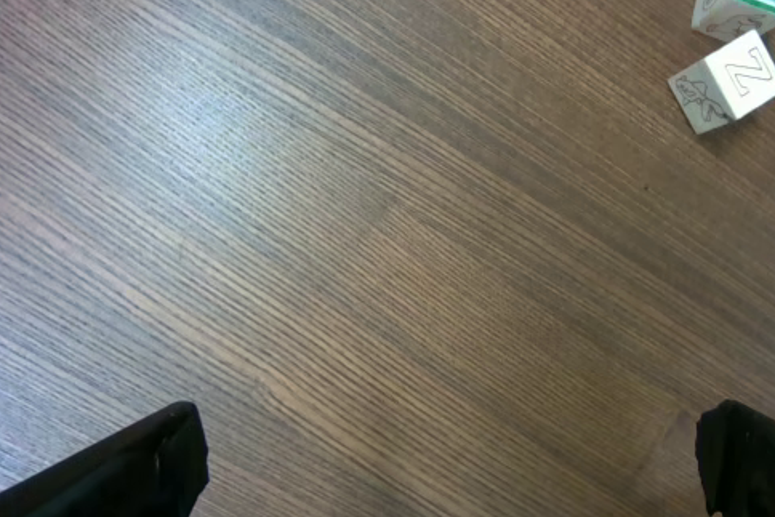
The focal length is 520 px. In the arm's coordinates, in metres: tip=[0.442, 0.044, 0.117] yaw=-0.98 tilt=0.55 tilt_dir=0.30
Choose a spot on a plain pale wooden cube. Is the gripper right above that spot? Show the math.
Plain pale wooden cube: pixel (732, 82)
Where the gripper would land: (406, 343)
Offset right in the image: about 0.136 m
Offset up in the image: about 0.115 m
Image right, in the arm's axes = (cos(yaw), sin(yaw)) = (cos(-0.98), sin(-0.98)) = (0.557, -0.830)
Image up, in the arm's axes = (-sin(yaw), cos(yaw)) = (0.830, 0.557)
Move = offset right * image right + offset up * image up = 0.136 * (0.557, -0.830) + 0.115 * (0.830, 0.557) = (0.171, -0.049) m
New position = tip + move = (0.442, 0.044) + (0.171, -0.049) = (0.613, -0.005) m
Length of the move = sqrt(0.171^2 + (-0.049)^2) = 0.178 m
Lined up (within 0.02 m)? 0.178 >= 0.02, so no
